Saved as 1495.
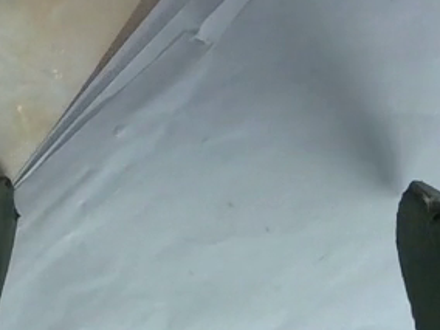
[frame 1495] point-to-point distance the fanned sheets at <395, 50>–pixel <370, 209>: 0.04 m
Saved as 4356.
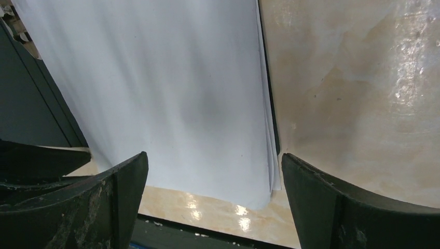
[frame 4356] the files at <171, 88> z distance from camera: 0.17 m
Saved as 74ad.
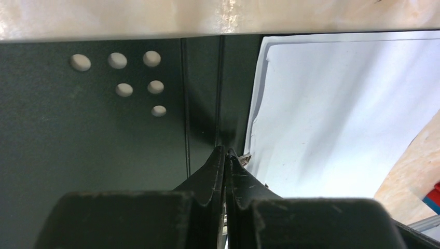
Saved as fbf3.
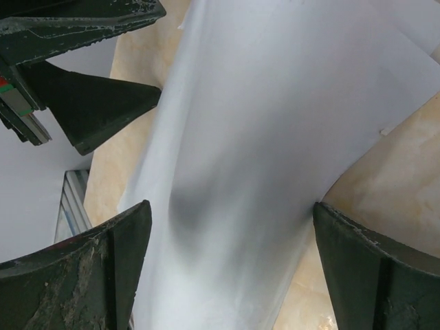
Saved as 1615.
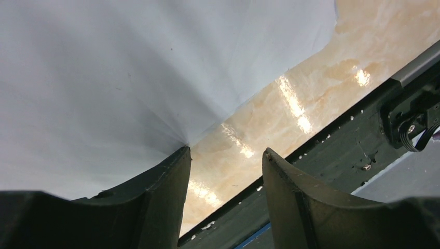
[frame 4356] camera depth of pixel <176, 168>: 0.22 m
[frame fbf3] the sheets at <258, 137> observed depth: 0.16 m
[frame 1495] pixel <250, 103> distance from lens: 0.15 m
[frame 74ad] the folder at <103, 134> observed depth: 0.12 m
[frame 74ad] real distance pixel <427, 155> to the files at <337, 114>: 0.22 m
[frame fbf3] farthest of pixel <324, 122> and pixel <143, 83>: pixel <143, 83>
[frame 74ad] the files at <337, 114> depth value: 0.18 m
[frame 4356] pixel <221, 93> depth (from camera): 0.16 m
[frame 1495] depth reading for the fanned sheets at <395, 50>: 0.15 m
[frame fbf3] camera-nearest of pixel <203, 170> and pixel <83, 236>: pixel <83, 236>
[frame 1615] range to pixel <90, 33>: 0.10 m
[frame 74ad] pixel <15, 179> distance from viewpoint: 0.12 m
